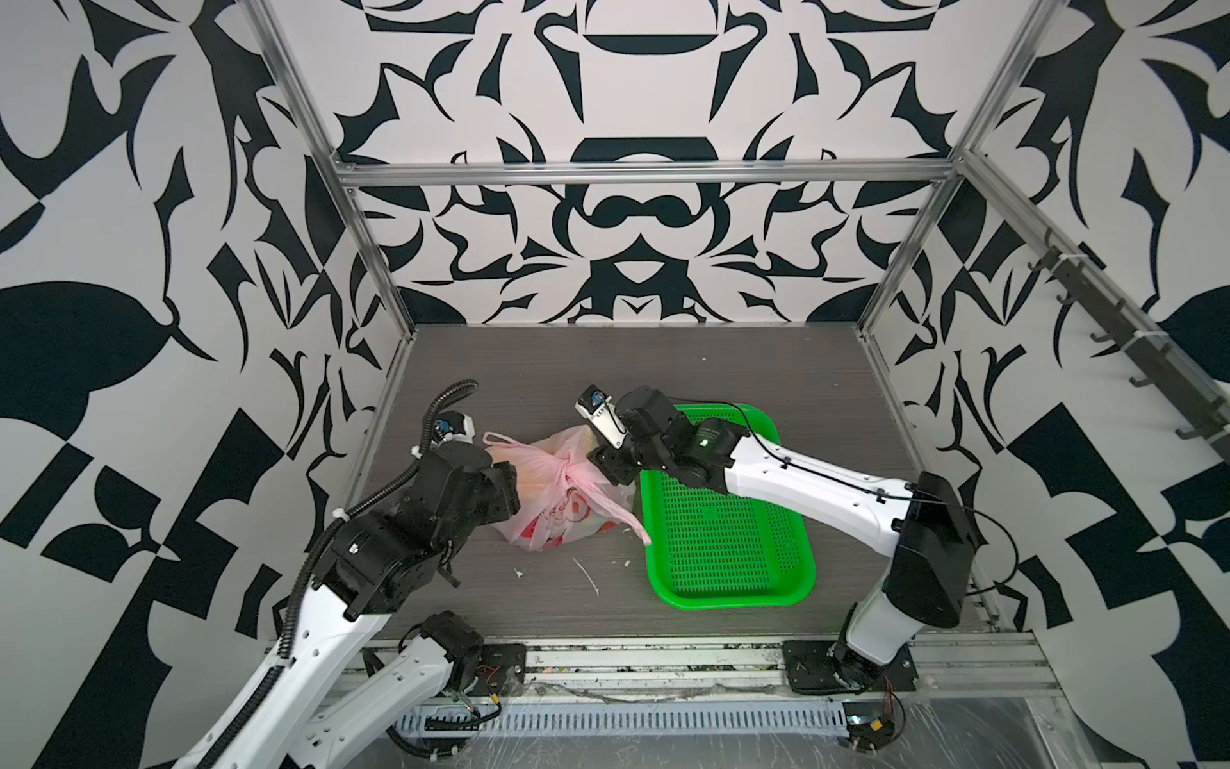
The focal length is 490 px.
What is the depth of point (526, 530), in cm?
81.0
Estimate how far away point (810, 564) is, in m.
0.766
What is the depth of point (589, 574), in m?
0.854
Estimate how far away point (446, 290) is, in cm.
120.4
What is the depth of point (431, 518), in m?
0.474
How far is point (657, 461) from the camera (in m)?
0.634
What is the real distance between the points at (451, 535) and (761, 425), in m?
0.631
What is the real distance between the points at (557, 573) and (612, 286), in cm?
65.5
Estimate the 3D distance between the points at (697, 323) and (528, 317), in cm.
45.0
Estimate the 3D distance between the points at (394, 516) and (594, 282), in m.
0.812
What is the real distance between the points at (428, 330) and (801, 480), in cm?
105.2
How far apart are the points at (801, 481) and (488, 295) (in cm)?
92.9
